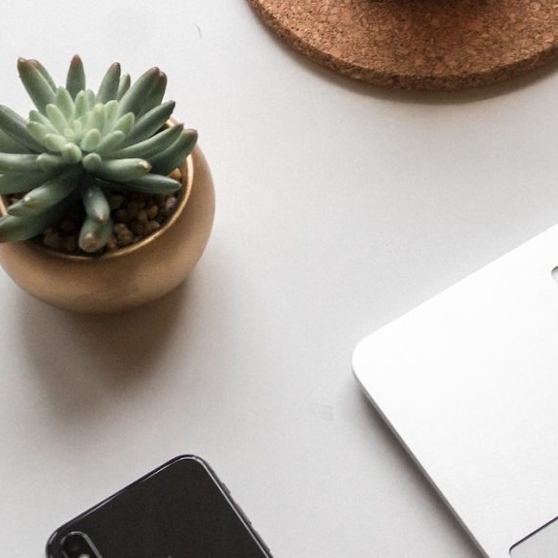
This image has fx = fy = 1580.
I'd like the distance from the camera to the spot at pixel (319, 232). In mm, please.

698 millimetres

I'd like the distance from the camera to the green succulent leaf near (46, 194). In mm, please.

581 millimetres

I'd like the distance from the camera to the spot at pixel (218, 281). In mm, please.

686 millimetres

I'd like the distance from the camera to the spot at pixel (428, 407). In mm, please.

653 millimetres

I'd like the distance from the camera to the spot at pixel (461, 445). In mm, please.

647 millimetres

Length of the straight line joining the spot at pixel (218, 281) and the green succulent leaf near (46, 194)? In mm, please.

119 millimetres

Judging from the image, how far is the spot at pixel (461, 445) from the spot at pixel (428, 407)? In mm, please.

21 millimetres

